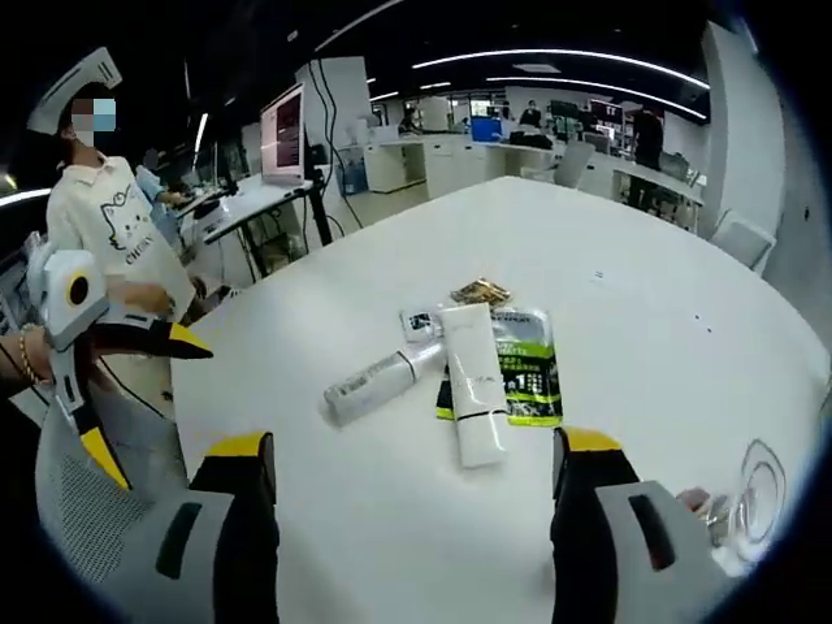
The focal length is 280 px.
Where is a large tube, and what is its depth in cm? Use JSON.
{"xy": [475, 377], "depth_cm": 22.9}
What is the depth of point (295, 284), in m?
0.455
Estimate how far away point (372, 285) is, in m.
0.417
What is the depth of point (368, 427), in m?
0.233
